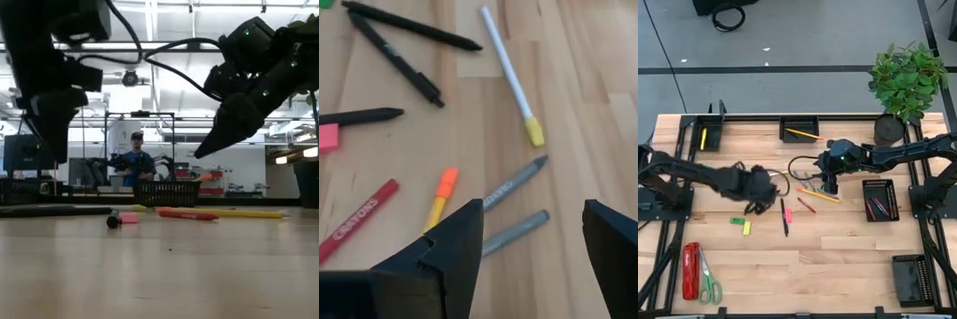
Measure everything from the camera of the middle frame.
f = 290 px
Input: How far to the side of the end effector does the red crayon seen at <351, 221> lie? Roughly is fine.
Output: left 11 cm
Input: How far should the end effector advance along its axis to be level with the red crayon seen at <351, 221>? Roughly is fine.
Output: 6 cm
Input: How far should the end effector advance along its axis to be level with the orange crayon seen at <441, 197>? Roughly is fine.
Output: 8 cm
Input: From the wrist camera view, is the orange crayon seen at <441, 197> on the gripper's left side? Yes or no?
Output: yes
